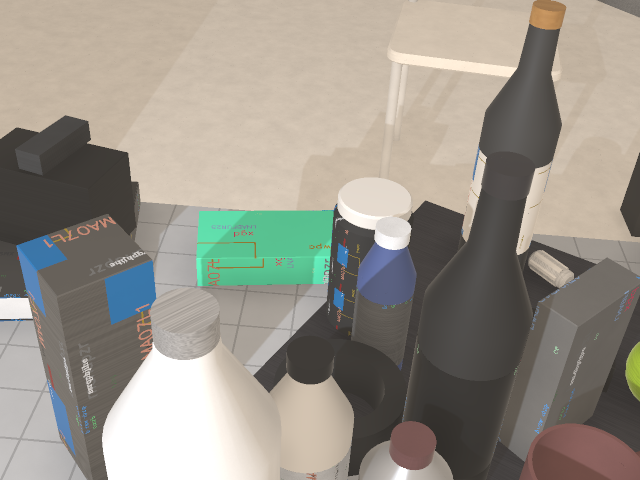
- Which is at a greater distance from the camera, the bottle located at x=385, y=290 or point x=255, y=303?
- Point x=255, y=303.
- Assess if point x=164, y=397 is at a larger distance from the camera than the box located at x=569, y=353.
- No.
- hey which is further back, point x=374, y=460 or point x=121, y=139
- Point x=121, y=139.
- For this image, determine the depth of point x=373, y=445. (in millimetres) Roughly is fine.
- 631 mm.
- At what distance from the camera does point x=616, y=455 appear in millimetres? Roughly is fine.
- 567 mm.
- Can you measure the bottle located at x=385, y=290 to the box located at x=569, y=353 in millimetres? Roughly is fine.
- 160 mm.
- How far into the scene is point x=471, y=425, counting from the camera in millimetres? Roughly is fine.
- 562 mm.
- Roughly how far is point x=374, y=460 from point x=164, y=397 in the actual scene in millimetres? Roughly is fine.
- 229 mm.
